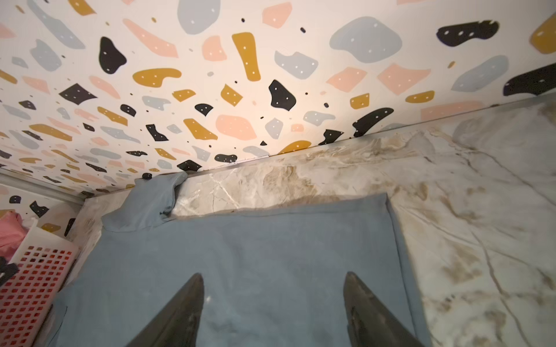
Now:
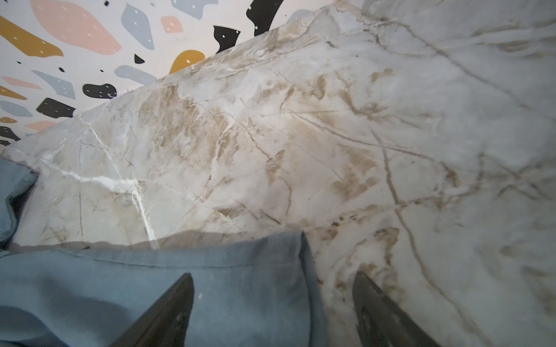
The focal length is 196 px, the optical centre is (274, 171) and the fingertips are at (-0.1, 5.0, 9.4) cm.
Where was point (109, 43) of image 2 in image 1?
[250, 135]
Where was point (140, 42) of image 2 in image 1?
[270, 135]
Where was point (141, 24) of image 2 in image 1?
[277, 127]
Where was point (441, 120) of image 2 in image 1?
[532, 235]
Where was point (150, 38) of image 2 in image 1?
[278, 133]
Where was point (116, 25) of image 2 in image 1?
[261, 127]
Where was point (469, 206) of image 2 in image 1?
out of view
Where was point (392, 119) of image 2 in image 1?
[489, 227]
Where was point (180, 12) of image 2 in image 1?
[306, 122]
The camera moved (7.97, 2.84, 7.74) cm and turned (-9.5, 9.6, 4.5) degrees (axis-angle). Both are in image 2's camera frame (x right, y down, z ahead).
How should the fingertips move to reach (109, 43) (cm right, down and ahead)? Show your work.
Same point in image 1: (250, 135)
Lens distortion: small
With the camera's turn undone = (250, 135) rotated by (9.5, -9.6, -4.5) degrees = (209, 101)
Shift in x = 209 - 109 = 100 px
Pixels from centre = 209 - 274 = -65 px
Depth = (focal length * move right - pixels from centre * move ahead) / shift = (196 * 7.97 - (-65) * 7.74) / 100 = (1562.12 - (-503.1)) / 100 = 2065.22 / 100 = 20.7 cm
Right of the camera: about -17.5 cm
Down from the camera: about -12.8 cm
From the fingertips = (right, down, depth) - fingertips = (-17.5, -12.8, 20.7) - (-0.1, 5.0, 9.4) = (-17.4, -17.8, 11.3) cm
Between the fingers? no
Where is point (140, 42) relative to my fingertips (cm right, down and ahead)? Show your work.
Same point in image 1: (270, 135)
Lens distortion: small
With the camera's turn undone = (270, 135) rotated by (9.5, -9.6, -4.5) degrees = (231, 101)
Shift in x = 231 - 140 = 91 px
Pixels from centre = 231 - 274 = -43 px
Depth = (focal length * move right - pixels from centre * move ahead) / shift = (196 * 7.97 - (-43) * 7.74) / 91 = (1562.12 - (-332.82)) / 91 = 1894.94 / 91 = 20.8 cm
Right of the camera: about -14.2 cm
Down from the camera: about -12.9 cm
From the fingertips = (right, down, depth) - fingertips = (-14.2, -12.9, 20.8) - (-0.1, 5.0, 9.4) = (-14.1, -17.9, 11.4) cm
Between the fingers? no
